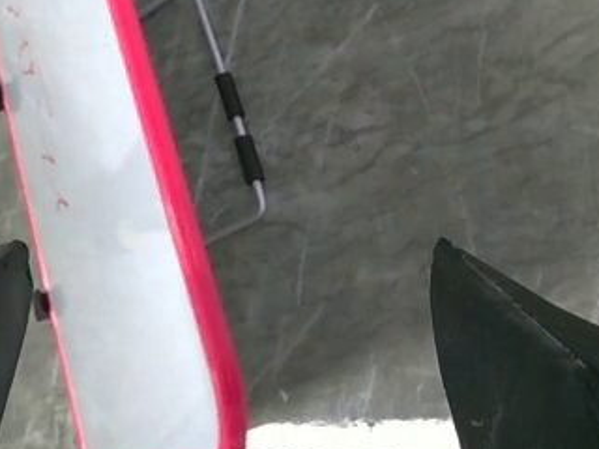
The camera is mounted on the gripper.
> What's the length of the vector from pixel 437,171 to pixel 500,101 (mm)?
43 mm.
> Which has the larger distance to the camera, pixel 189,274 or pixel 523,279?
Pixel 523,279.
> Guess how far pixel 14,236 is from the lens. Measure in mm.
498 mm.
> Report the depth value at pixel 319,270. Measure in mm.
383 mm.
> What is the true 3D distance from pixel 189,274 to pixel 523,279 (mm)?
206 mm.
